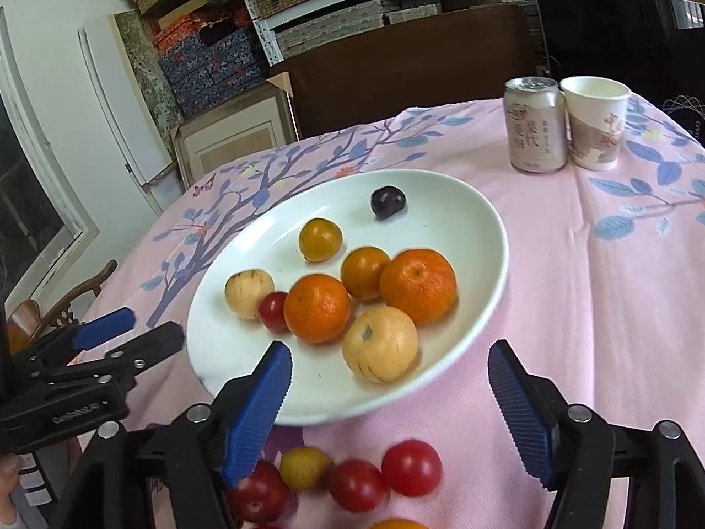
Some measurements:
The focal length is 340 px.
Query: Someone sees this photo directly on a screen. Which half, left or right, should they look at to find the paper cup?
Result: right
Query: If this picture were rotated 180 degrees, would the yellow fruit seen at (378, 346) end up to the right or left of the paper cup?
Result: right
